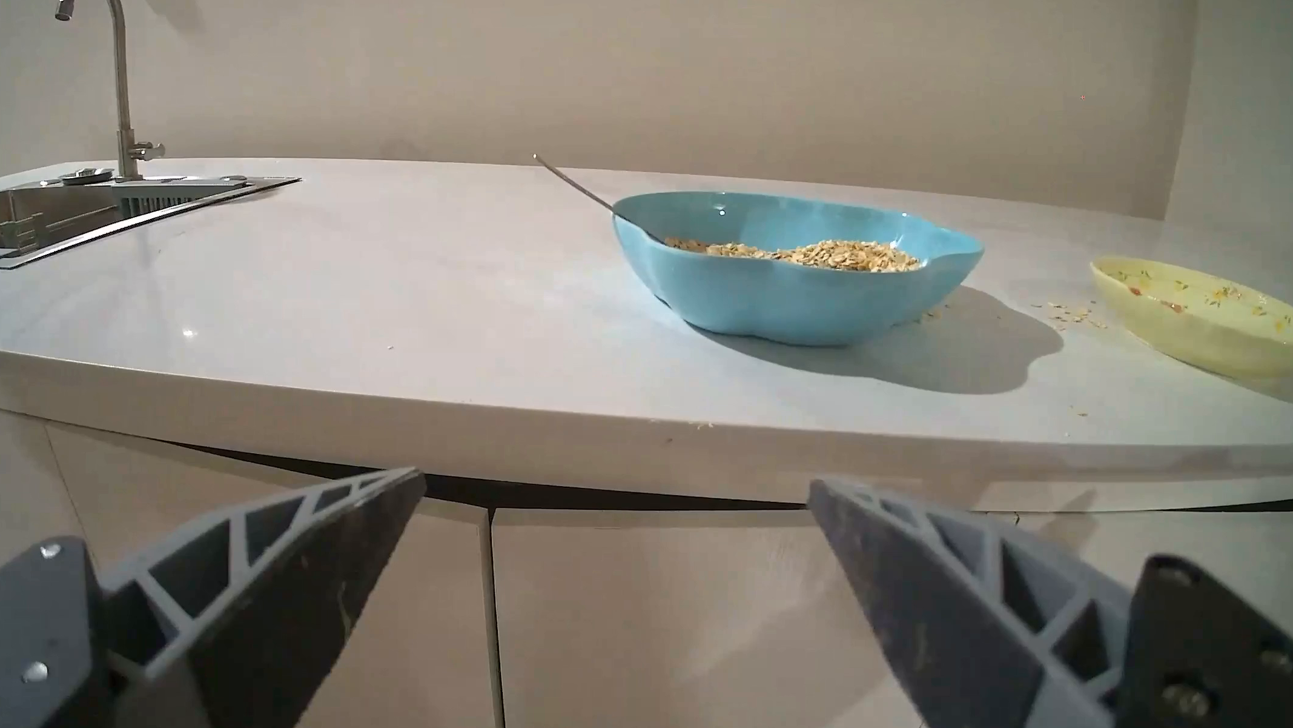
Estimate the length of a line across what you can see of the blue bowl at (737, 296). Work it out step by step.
Real size ≈ 18.2 cm
Opposite edges: (622, 247), (950, 292)
Size in the image = √((950 - 622)² + (292 - 247)²) = 331 px
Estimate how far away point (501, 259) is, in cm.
45.6
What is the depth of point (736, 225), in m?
0.47
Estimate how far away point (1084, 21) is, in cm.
105.2
